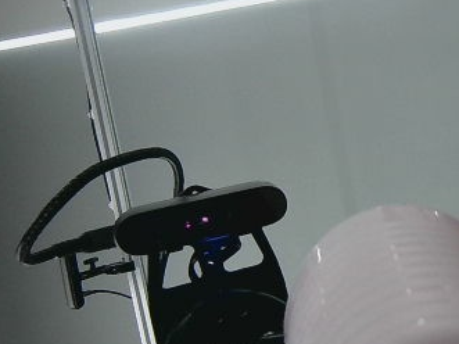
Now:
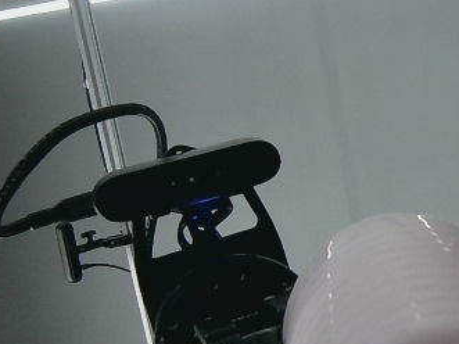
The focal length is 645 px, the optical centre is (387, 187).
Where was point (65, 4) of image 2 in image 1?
[71, 34]
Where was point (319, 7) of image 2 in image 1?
[320, 38]
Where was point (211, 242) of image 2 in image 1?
moved
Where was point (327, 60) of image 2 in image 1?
[328, 89]
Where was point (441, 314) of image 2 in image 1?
moved
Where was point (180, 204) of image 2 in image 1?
moved
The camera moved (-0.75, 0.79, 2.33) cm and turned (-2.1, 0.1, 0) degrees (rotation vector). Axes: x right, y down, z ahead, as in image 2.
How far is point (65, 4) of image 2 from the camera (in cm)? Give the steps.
Match in image 1: (71, 34)
Lens distortion: small
Corrected for the turn = (71, 34) rotated by (2.1, -0.1, 0) degrees = (67, 9)
Parallax in y = 9 - 4 = 5 px, too small to triangulate
Depth by eye ~ 133.9 cm
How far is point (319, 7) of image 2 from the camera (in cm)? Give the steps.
Match in image 1: (320, 38)
Lens distortion: small
Corrected for the turn = (320, 38) rotated by (2.1, -0.1, 0) degrees = (318, 13)
Parallax in y = 13 - 7 = 6 px, too small to triangulate
Depth by eye ~ 175.3 cm
